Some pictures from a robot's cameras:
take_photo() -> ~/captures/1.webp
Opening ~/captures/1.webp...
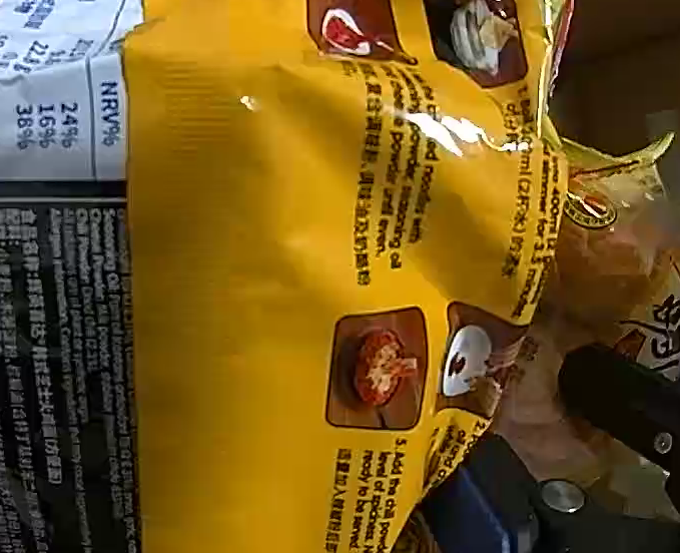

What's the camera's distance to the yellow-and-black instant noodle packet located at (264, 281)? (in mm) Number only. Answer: 69
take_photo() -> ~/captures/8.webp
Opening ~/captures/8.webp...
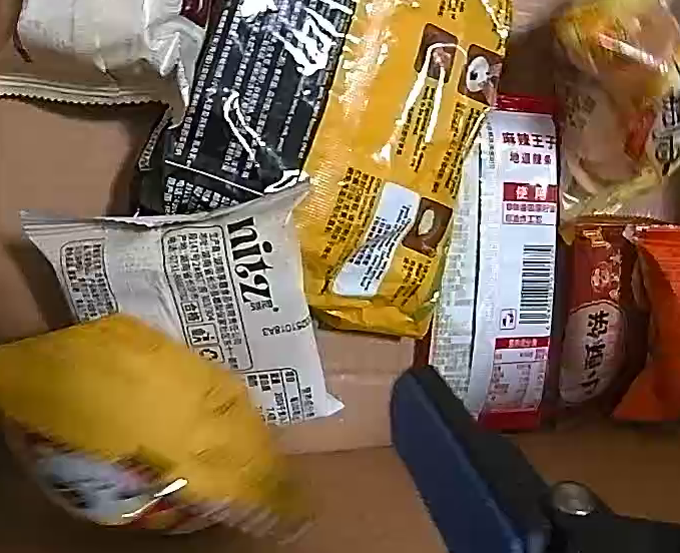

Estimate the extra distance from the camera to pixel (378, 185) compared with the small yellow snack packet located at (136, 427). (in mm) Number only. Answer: 63
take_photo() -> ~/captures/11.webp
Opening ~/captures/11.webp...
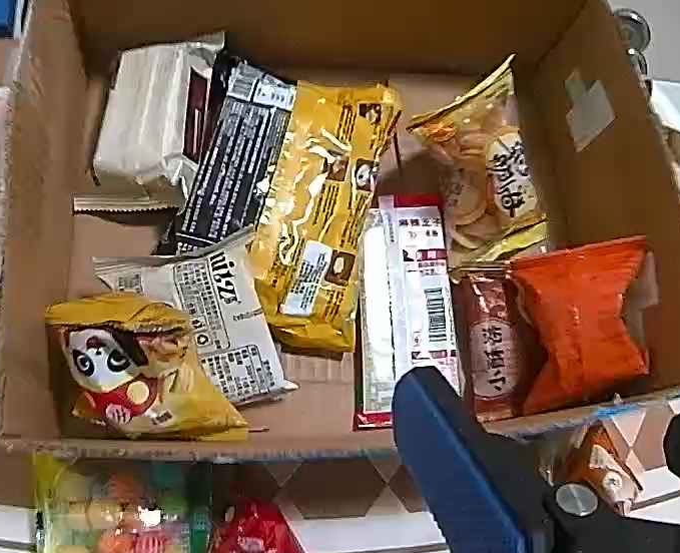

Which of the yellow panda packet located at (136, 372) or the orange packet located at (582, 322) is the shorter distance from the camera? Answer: yellow panda packet
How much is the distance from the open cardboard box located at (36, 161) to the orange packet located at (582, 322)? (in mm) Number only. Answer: 286
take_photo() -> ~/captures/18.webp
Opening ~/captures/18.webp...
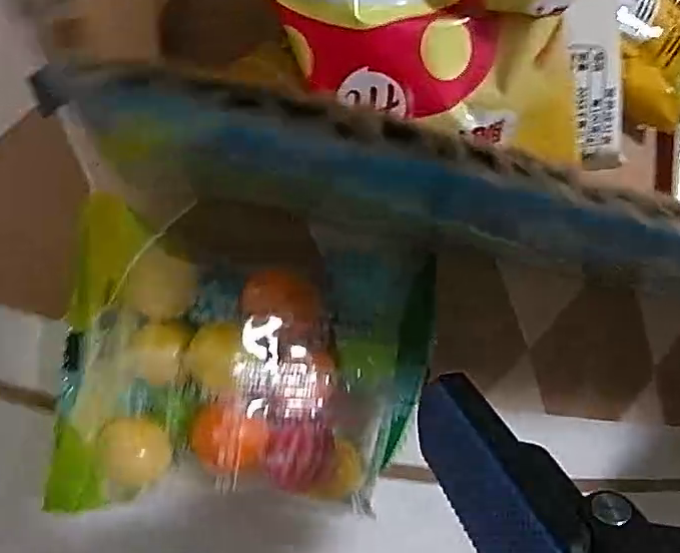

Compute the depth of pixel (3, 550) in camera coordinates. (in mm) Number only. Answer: 138
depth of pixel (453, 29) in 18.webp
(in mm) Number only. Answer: 88
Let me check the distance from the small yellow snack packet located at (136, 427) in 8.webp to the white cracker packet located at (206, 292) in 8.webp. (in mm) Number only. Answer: 48
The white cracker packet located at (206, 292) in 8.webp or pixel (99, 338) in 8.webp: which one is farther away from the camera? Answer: white cracker packet located at (206, 292) in 8.webp
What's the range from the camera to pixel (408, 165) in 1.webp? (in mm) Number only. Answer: 71
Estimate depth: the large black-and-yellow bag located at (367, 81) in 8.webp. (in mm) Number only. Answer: 183
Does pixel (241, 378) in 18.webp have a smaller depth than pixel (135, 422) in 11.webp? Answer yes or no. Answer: Yes
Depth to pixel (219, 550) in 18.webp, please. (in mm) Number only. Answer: 154
